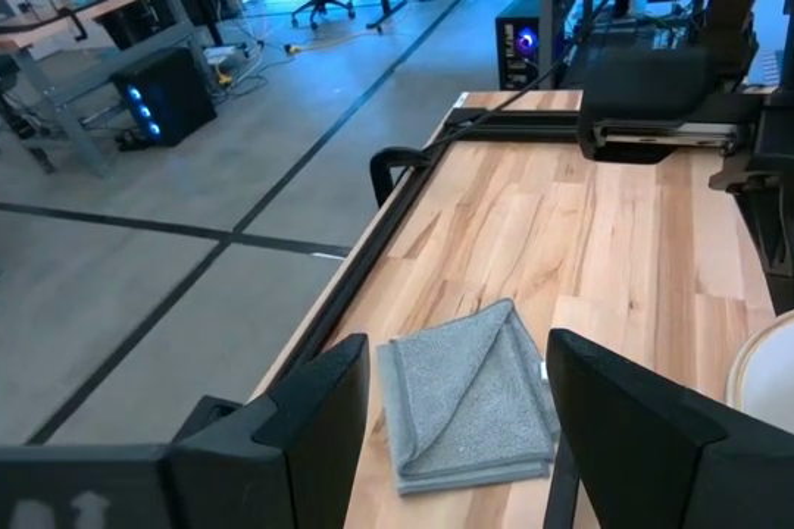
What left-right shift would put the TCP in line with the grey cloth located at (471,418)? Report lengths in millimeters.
Right 40 mm
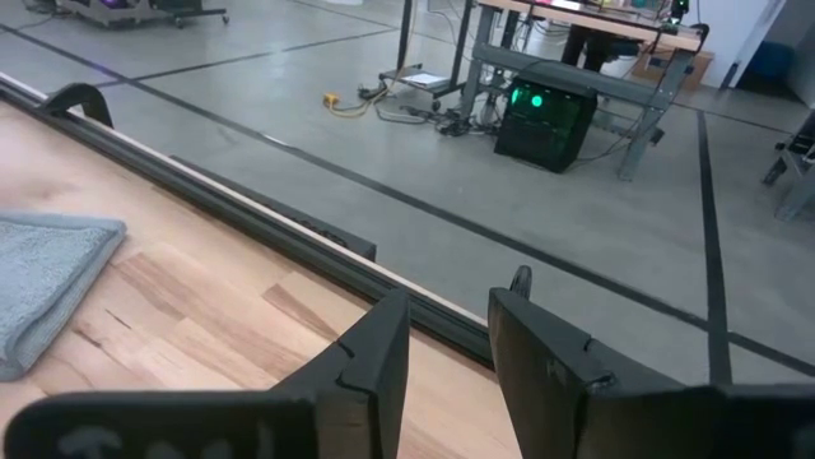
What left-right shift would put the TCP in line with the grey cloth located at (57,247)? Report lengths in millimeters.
Left 288 mm
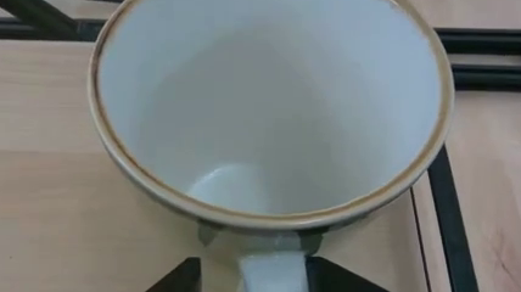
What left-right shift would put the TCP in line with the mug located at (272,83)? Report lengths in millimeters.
Right 12 mm
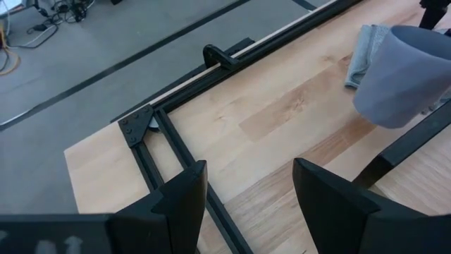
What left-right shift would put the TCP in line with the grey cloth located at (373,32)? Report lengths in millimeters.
Right 256 mm
